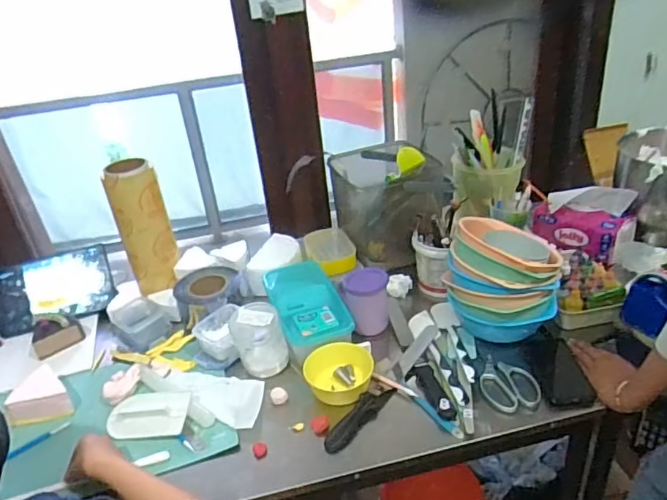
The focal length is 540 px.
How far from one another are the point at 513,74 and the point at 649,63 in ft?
4.182

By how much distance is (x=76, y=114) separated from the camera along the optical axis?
96.51 inches

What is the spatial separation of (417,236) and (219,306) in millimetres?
420

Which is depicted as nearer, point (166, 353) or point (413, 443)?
point (413, 443)

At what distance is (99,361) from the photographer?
1032 millimetres

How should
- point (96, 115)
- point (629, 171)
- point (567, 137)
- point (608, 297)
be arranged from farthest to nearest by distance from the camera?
point (96, 115) > point (567, 137) > point (629, 171) > point (608, 297)

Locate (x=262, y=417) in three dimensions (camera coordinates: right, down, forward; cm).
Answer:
(-11.4, 27.2, 86.8)

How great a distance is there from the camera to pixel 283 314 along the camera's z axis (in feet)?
3.324

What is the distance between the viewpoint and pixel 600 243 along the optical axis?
1.102m

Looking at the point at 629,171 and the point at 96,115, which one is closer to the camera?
the point at 629,171

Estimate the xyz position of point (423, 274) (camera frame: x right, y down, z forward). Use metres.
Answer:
(0.182, 0.049, 1.079)

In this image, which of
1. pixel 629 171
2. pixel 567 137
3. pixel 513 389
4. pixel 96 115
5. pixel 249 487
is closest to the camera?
pixel 249 487

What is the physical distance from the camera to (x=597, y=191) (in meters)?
1.136

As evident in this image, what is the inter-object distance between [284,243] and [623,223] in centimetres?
72.2

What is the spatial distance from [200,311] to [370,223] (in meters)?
0.398

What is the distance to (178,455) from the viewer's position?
0.820m

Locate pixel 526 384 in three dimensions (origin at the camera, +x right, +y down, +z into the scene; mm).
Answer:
(317, 221, 882)

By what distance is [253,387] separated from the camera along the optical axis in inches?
36.44

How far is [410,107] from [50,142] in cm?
170.2

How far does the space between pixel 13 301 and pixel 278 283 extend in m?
0.558

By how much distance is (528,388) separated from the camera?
874 mm

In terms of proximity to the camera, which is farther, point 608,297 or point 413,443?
point 608,297

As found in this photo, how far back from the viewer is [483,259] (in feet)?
2.959
